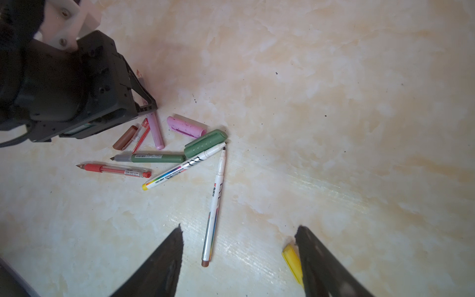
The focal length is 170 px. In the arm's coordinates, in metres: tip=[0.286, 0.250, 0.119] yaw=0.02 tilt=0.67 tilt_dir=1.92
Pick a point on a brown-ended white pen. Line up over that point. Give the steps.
Brown-ended white pen: pixel (214, 205)
Spot straight below the gripper: (260, 202)
Gap right in the picture ≈ -0.054 m
Gap up in the picture ≈ -0.005 m
Picture right, in the arm's axes = (cos(yaw), sin(yaw)) = (cos(0.02), sin(0.02)) = (1.000, 0.020)
Picture up, in the arm's axes = (-sin(yaw), cos(yaw)) = (-0.020, 1.000)
Move = gap right · picture right + gap up · picture up = -0.054 · (1.000, 0.020) + (-0.005) · (-0.020, 1.000) = (-0.054, -0.006) m
Target = tip + move = (0.286, 0.250) + (-0.054, -0.006) = (0.232, 0.244) m
Distance to move = √((-0.054)² + (-0.006)²) = 0.054 m
Lined up to begin with (within 0.02 m)? 0.054 ≥ 0.02, so no
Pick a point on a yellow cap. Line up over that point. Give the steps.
Yellow cap: pixel (291, 259)
Spot straight below the gripper: (260, 202)
Gap right in the picture ≈ 0.032 m
Gap up in the picture ≈ -0.052 m
Picture right, in the arm's axes = (cos(yaw), sin(yaw)) = (cos(0.02), sin(0.02)) = (1.000, 0.020)
Picture up, in the arm's axes = (-sin(yaw), cos(yaw)) = (-0.020, 1.000)
Move = gap right · picture right + gap up · picture up = 0.032 · (1.000, 0.020) + (-0.052) · (-0.020, 1.000) = (0.033, -0.051) m
Target = tip + move = (0.286, 0.250) + (0.033, -0.051) = (0.319, 0.199) m
Distance to move = √(0.033² + (-0.051)²) = 0.061 m
Lined up to begin with (within 0.02 m)? 0.061 ≥ 0.02, so no
